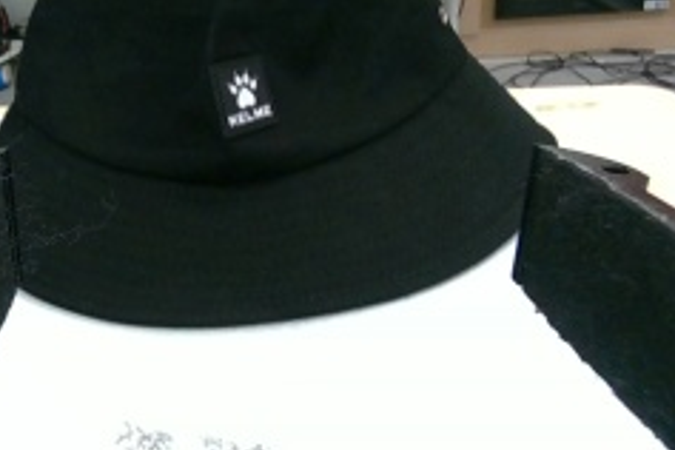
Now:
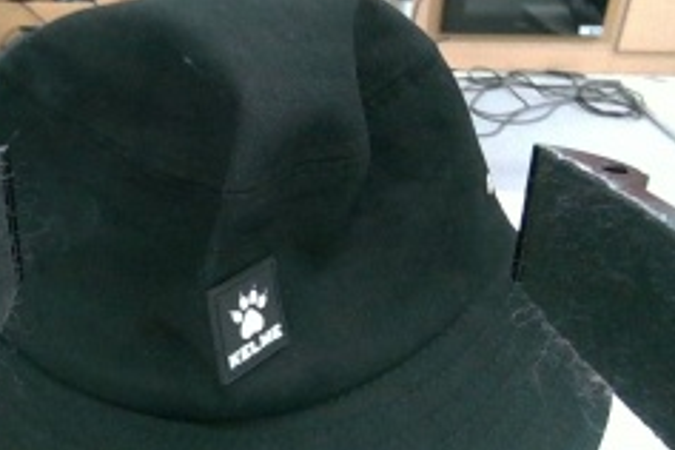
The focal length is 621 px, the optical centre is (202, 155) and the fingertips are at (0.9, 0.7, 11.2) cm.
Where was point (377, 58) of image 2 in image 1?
out of view
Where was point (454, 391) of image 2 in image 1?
[415, 162]
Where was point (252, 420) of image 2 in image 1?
[254, 182]
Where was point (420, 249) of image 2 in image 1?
[383, 59]
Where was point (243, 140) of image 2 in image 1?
out of view
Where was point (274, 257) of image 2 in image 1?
[262, 56]
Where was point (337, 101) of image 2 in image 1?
out of view
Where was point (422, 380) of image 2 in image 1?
[391, 156]
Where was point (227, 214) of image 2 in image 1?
[220, 9]
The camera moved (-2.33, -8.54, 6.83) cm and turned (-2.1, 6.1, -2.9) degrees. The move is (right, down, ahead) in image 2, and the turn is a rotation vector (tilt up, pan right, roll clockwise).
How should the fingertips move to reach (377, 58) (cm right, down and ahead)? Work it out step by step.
Same point in image 1: out of view, so can't triangulate
Depth by eye ~ 21.8 cm
Right of the camera = (x - centre x) * depth / focal length = (377 - 202) * 21.8 / 621 = 6.1 cm
Down from the camera = (y - centre y) * depth / focal length = (58 - 155) * 21.8 / 621 = -3.4 cm
From the fingertips = (right, down, depth) - fingertips = (6.1, -3.4, 21.8) - (0.9, 0.7, 11.2) = (5.2, -4.1, 10.6) cm
Between the fingers? no
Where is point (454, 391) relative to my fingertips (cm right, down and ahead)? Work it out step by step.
Same point in image 1: (415, 162)
Lens distortion: small
Corrected for the turn = (415, 162) rotated by (2.1, -6.1, 2.9) degrees = (343, 148)
Parallax in y = 148 - 391 = -243 px
Pixels from centre = 148 - 155 = -7 px
Depth = (focal length * move down - pixels from centre * move ahead) / parallax = (621 * (-8.54) - (-7) * 6.83) / (-243) = (-5303.34 - (-47.81)) / (-243) = -5255.53 / (-243) = 21.6 cm
Right of the camera = (x - centre x) * depth / focal length = (454 - 202) * 21.6 / 621 = 8.8 cm
Down from the camera = (y - centre y) * depth / focal length = (391 - 155) * 21.6 / 621 = 8.2 cm
From the fingertips = (right, down, depth) - fingertips = (8.8, 8.2, 21.6) - (0.9, 0.7, 11.2) = (7.9, 7.5, 10.4) cm
Between the fingers? no
